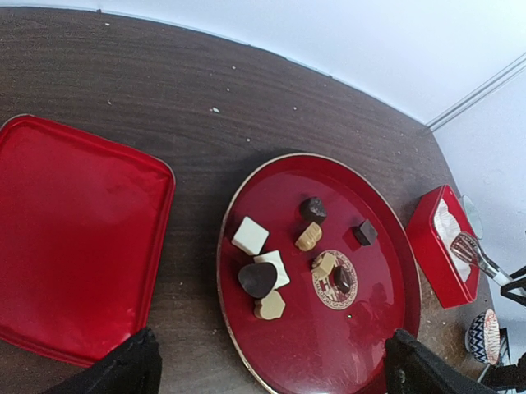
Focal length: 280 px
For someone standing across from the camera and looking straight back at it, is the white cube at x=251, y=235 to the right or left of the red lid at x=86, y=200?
Left
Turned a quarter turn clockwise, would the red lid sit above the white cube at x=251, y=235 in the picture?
Yes
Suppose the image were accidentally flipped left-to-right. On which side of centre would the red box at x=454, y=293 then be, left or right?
Left
